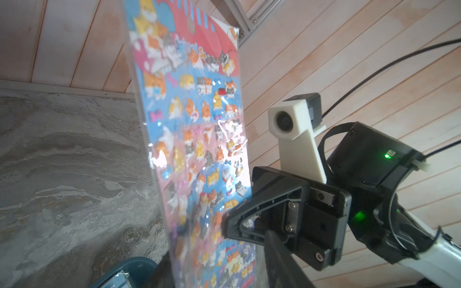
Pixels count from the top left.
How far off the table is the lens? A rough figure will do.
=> Approx. 34 centimetres.
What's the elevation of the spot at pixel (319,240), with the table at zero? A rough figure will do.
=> Approx. 30 centimetres.
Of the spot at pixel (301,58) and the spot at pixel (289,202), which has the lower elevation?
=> The spot at pixel (289,202).
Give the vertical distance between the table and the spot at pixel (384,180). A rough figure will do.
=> Approx. 38 centimetres.
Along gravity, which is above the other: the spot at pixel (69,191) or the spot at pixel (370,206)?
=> The spot at pixel (370,206).
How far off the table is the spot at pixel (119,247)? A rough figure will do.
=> Approx. 0 centimetres.
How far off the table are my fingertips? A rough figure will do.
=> Approx. 28 centimetres.
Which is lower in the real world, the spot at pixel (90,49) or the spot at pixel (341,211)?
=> The spot at pixel (90,49).
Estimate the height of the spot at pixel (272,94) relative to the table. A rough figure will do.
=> Approx. 31 centimetres.
